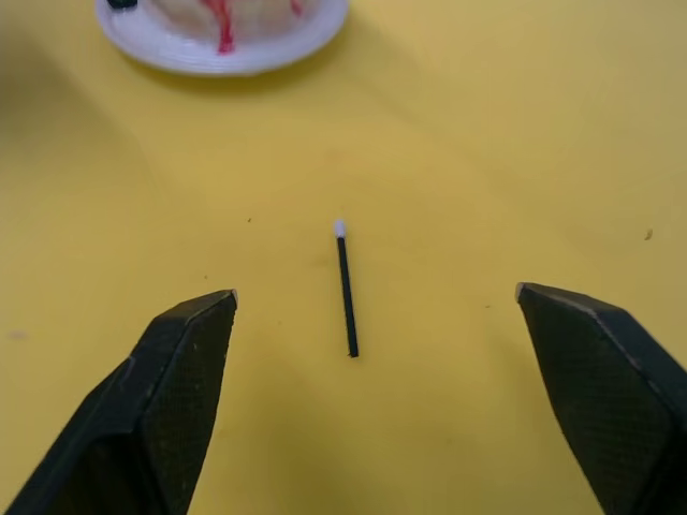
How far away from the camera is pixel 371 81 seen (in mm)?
206

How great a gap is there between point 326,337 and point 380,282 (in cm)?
2.8

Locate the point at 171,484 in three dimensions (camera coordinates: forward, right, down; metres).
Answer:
(0.064, -0.026, 0.035)

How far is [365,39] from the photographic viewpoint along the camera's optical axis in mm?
221

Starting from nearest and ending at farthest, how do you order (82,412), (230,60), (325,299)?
(82,412) → (325,299) → (230,60)

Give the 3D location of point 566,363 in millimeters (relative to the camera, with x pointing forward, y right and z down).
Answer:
(82, 44, 21)

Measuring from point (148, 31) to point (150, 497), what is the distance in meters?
0.203

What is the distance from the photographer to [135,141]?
0.569 feet

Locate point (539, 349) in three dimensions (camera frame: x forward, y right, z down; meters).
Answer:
(0.095, 0.044, 0.021)

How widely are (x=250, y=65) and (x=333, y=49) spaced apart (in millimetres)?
50

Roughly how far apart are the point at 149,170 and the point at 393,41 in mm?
141

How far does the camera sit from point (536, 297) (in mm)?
96

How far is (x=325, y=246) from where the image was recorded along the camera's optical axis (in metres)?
0.155

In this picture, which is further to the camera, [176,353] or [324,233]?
[324,233]

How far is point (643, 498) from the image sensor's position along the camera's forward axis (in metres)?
0.062

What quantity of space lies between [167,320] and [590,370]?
75 mm

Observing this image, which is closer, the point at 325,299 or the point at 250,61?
the point at 325,299

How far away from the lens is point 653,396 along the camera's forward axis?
0.197ft

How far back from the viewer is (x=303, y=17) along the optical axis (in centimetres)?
20.1

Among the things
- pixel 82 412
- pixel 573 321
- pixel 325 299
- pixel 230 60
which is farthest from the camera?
pixel 230 60

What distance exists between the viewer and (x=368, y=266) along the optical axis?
0.501 ft

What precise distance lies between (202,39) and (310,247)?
0.376ft
